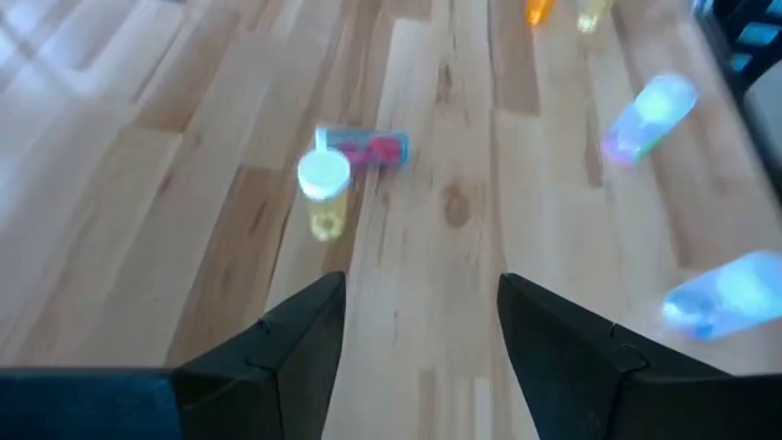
The yellow bottle seen at (324, 165) measures 2 cm across.
In this image, the depth of the yellow bottle seen at (324, 165) is roughly 21 cm.
